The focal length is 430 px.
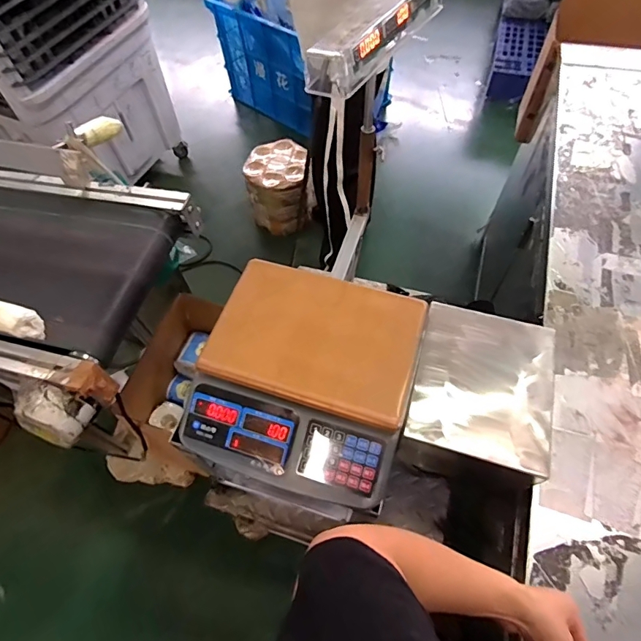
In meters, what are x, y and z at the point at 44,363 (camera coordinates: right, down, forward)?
(-0.391, 0.061, 0.598)

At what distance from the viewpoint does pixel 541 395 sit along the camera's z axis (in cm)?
64.5

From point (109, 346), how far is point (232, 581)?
1.093m

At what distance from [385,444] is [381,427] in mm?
26

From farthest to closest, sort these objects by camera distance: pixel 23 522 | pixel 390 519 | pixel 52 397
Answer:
pixel 23 522
pixel 390 519
pixel 52 397

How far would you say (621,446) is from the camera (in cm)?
66.7

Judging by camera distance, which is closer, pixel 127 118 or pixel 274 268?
pixel 274 268

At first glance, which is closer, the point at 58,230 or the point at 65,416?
the point at 65,416

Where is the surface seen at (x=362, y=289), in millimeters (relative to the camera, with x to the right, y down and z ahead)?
(66, -50, 695)

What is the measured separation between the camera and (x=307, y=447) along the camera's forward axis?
2.054ft

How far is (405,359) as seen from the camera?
2.095ft

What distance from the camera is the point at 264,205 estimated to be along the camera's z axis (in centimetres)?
182.6

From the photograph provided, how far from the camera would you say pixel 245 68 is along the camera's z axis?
2.291 meters

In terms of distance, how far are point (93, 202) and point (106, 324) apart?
281mm

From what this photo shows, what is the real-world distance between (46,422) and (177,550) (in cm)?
100.6

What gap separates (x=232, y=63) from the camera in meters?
2.331

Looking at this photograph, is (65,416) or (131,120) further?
(131,120)

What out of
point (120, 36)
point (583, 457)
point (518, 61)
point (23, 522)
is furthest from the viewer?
point (518, 61)

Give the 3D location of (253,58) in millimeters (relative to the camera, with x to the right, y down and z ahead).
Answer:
(-349, -1351, 2225)

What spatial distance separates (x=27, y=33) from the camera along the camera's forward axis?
1379 mm

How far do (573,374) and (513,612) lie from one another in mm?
420

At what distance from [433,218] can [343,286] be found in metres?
1.396

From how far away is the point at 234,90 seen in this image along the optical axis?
2522 mm
